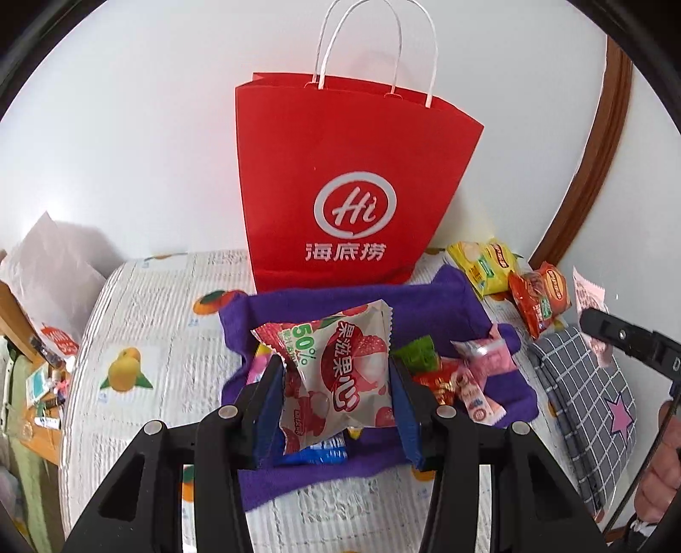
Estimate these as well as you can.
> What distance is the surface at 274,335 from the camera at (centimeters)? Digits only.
12
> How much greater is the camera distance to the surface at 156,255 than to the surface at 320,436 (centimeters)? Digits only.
27
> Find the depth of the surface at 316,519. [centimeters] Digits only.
18
